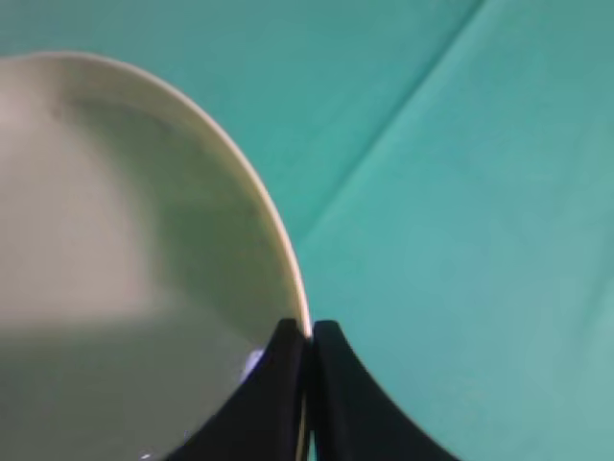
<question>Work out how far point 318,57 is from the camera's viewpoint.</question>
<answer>~27.2 centimeters</answer>
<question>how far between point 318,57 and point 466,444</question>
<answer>~23.3 centimeters</answer>
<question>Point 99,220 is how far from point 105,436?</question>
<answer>~6.1 centimeters</answer>
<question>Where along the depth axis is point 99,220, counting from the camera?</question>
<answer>~14.1 centimeters</answer>
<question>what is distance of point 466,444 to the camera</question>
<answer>~26.4 centimeters</answer>
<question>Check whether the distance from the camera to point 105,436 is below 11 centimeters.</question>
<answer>No</answer>
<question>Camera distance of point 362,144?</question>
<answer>~27.2 centimeters</answer>
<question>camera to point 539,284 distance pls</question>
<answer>~28.6 centimeters</answer>
